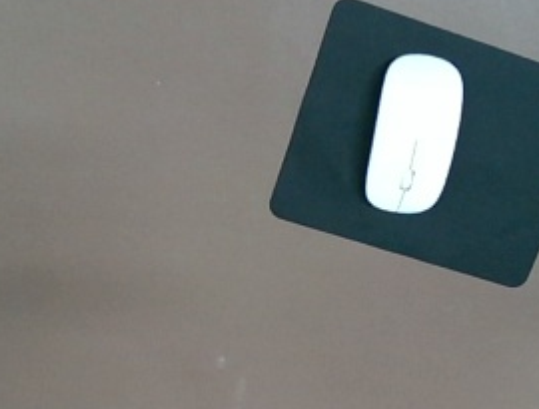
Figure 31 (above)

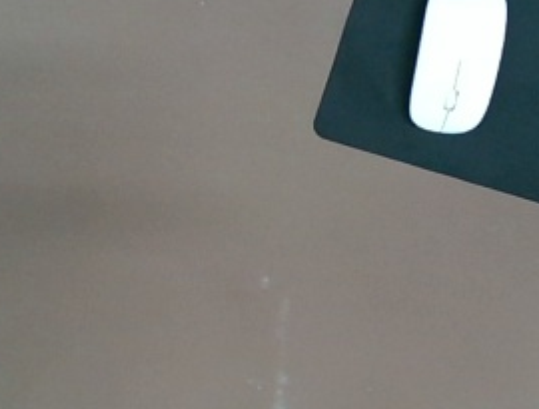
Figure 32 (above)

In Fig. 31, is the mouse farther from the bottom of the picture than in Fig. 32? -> no
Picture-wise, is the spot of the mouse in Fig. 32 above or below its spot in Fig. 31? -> above
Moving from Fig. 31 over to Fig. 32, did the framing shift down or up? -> down
